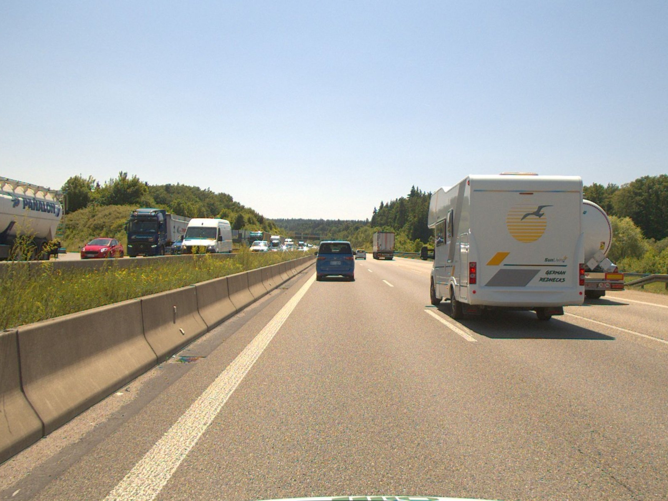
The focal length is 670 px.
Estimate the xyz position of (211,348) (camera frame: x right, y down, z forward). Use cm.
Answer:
(-188, 144, 1043)

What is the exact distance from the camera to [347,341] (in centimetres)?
1091

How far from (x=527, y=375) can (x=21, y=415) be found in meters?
5.59

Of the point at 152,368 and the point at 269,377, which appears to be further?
the point at 152,368

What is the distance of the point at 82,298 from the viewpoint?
27.6 ft

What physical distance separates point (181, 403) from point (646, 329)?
9.53 meters

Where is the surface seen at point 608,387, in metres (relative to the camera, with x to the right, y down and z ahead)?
(3.08, 1.47, 7.52)

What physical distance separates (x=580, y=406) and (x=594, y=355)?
3.53 meters

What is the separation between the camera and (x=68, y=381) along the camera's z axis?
20.7 feet

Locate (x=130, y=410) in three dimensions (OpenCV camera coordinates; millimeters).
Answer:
(-1927, 1445, 6438)

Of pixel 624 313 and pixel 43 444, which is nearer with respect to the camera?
pixel 43 444

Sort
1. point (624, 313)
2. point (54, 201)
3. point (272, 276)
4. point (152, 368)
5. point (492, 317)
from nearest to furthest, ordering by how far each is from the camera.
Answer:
point (152, 368) < point (492, 317) < point (624, 313) < point (272, 276) < point (54, 201)

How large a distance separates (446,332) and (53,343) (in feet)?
25.1

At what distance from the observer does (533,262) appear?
12028mm

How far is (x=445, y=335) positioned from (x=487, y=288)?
108cm

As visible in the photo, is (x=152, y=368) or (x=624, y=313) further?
(x=624, y=313)

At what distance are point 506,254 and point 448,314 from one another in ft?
12.9

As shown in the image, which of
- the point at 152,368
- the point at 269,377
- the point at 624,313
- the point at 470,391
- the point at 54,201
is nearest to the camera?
the point at 470,391

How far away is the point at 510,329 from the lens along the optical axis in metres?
13.0

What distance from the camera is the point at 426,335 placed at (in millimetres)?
11847

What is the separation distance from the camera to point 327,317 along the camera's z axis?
14755 millimetres

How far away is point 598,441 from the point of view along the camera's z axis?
17.5ft

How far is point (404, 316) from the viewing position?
49.8 ft
